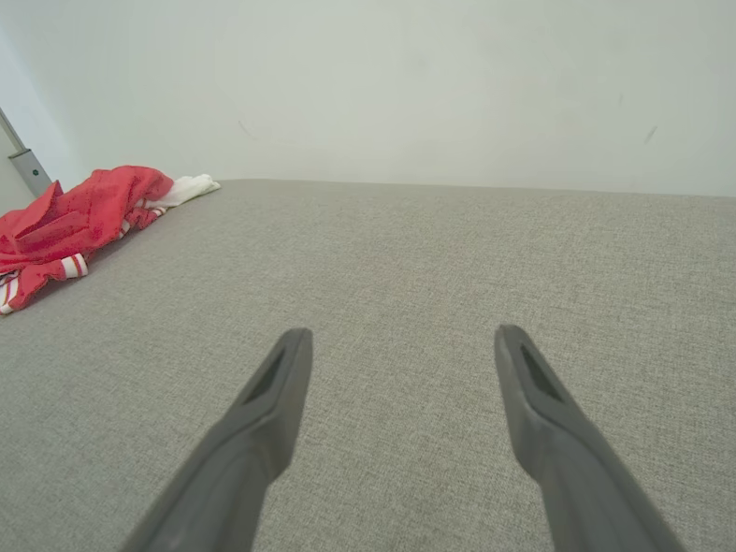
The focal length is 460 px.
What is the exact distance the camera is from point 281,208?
1.574 feet

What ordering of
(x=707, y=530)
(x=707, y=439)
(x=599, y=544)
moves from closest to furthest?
(x=599, y=544) < (x=707, y=530) < (x=707, y=439)

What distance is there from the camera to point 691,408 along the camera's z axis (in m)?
0.173

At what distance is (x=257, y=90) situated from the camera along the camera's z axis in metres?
0.730

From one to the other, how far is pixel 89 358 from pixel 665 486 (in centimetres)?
34.7

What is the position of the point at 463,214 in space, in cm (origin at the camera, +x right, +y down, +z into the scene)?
(7.8, -5.0, 37.6)

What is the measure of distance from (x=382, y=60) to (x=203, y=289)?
39.4 cm

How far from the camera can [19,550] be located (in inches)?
8.70

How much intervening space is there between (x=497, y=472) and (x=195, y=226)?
40.0cm

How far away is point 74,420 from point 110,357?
0.164ft

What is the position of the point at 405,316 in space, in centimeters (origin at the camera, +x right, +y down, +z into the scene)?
(2.2, 2.4, 26.9)

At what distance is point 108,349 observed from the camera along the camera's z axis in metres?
0.326

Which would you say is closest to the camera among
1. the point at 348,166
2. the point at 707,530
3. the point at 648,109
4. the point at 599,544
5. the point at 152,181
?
the point at 599,544

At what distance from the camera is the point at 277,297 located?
0.320 m

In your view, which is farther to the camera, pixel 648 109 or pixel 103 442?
pixel 648 109

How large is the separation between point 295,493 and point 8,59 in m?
1.168

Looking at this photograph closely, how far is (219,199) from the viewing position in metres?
0.551

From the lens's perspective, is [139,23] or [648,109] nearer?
[648,109]

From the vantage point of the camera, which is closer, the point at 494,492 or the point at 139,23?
the point at 494,492

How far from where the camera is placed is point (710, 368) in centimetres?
18.6

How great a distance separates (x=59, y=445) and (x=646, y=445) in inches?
12.07

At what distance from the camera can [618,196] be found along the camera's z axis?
358mm

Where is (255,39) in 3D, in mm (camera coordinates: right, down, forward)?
(-153, -326, 687)
